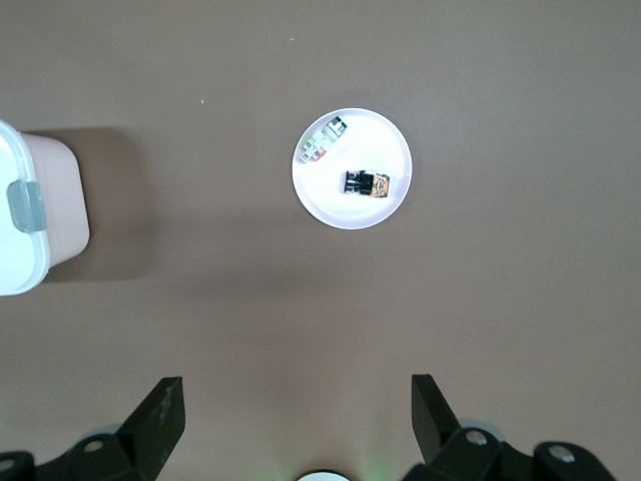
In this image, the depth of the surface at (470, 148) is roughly 23.5 inches.
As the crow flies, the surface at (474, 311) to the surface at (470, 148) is 10.5 inches.
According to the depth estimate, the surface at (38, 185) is 19.8 inches from the camera.
